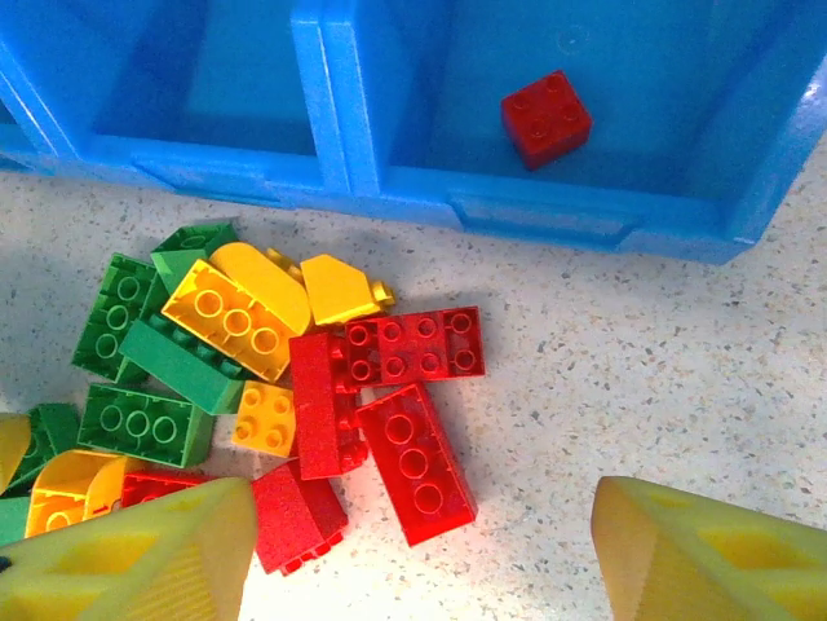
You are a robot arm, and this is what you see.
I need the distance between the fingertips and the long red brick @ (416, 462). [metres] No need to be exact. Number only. 0.13
